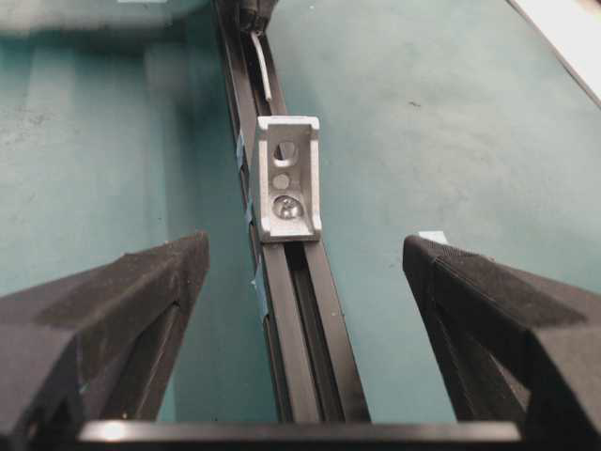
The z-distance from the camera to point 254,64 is 10.0 in.
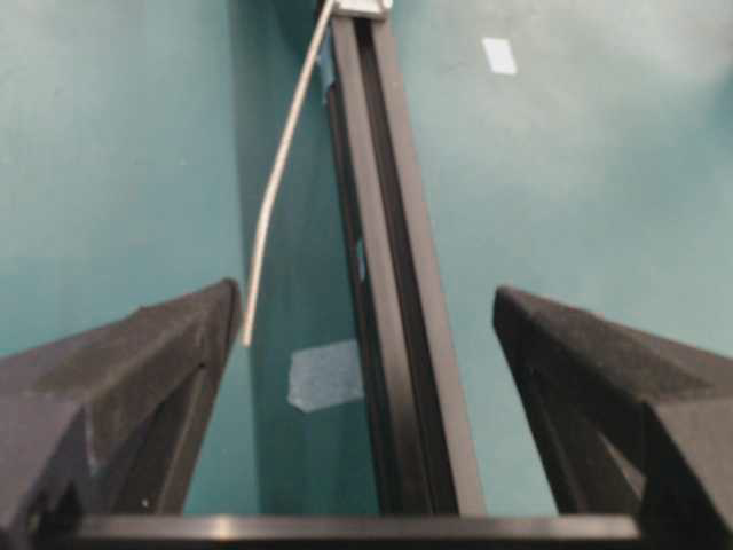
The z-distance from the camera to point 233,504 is 7.3 in.
